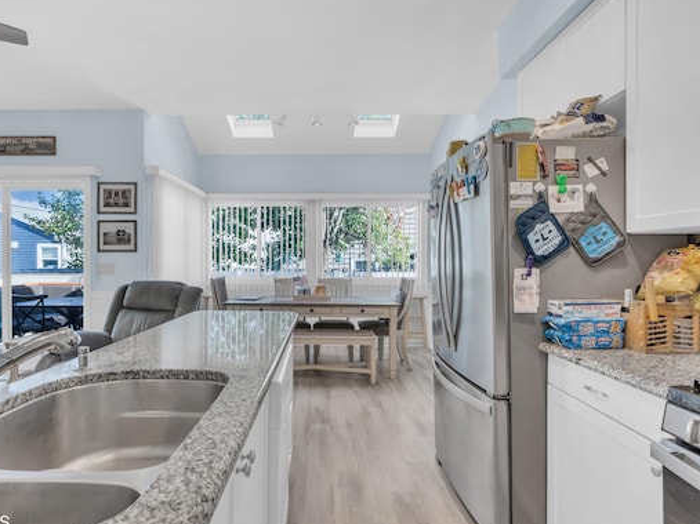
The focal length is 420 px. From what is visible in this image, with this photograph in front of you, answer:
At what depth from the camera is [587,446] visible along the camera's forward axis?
5.11 ft

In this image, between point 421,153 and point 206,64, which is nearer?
point 206,64

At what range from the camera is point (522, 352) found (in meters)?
1.82

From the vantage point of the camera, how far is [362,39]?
306 cm

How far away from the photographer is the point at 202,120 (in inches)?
203

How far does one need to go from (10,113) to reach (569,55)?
4.68 m

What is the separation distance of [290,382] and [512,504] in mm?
1043

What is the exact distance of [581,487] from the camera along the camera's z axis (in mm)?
1578

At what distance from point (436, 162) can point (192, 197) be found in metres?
3.25

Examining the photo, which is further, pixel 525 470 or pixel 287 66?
pixel 287 66

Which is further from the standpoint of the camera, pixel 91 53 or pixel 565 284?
pixel 91 53

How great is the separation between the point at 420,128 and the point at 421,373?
3.04m

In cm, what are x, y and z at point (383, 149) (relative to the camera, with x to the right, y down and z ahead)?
(44, -157, 591)

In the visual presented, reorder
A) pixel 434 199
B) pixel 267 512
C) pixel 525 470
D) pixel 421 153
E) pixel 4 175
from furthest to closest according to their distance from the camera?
pixel 421 153
pixel 4 175
pixel 434 199
pixel 525 470
pixel 267 512

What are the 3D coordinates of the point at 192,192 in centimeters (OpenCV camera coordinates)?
(-201, -89, 521)

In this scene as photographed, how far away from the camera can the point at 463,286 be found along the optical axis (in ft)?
6.77

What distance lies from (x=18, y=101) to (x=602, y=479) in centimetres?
502

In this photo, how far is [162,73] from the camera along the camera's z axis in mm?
3391

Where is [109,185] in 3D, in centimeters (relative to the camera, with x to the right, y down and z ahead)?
(-233, -74, 389)

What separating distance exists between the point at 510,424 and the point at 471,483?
0.41 meters

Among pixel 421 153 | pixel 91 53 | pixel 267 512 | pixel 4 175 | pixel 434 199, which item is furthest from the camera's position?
pixel 421 153

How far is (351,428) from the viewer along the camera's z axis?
3068mm

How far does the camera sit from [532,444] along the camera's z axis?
182 cm
